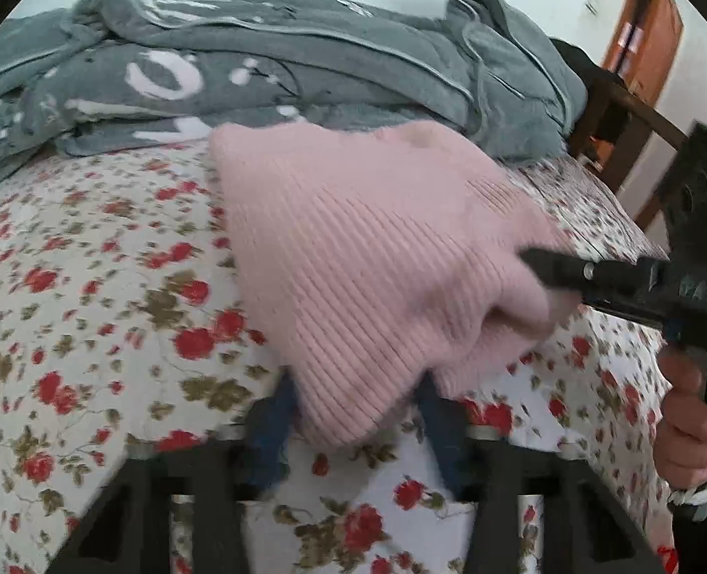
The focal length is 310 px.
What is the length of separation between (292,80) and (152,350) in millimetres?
338

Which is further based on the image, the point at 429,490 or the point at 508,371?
the point at 508,371

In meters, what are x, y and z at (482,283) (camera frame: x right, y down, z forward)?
(0.047, -0.001, 0.106)

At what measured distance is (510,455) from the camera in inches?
2.50

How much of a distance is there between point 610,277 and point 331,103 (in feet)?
1.25

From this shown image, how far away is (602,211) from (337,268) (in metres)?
0.67

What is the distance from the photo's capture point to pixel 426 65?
348mm

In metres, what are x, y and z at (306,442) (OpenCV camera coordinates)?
(-0.021, 0.067, 0.121)

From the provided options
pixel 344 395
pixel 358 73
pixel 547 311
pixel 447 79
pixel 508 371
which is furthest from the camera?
pixel 447 79

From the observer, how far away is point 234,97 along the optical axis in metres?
0.30

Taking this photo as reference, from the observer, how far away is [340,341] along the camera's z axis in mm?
108

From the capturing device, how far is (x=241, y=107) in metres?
0.31

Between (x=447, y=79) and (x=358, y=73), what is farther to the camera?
(x=447, y=79)

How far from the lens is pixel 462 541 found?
9.3 cm

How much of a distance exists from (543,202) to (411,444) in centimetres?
46.2

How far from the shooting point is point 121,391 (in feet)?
0.37

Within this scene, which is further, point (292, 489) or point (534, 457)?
point (292, 489)

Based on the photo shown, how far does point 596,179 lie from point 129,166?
890 mm

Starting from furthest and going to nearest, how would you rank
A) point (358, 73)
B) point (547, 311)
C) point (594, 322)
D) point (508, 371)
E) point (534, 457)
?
1. point (358, 73)
2. point (594, 322)
3. point (508, 371)
4. point (547, 311)
5. point (534, 457)

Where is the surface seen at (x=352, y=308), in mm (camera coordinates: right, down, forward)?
(0, 8, 109)

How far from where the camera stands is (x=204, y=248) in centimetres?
19.6

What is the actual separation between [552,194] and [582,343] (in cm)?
41.2

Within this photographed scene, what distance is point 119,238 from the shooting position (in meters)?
0.18
